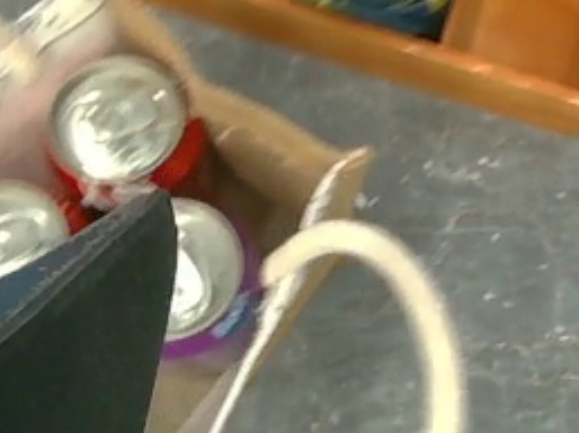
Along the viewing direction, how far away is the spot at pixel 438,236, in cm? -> Roughly 46.7 centimetres.
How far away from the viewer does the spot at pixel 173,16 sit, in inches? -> Its depth is about 19.6 inches.
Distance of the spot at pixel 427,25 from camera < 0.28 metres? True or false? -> False
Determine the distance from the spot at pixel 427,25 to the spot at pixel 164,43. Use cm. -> They're about 15.7 centimetres apart.
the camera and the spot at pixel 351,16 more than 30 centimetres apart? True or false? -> True
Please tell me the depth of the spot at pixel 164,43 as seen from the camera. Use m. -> Depth: 0.345 metres.
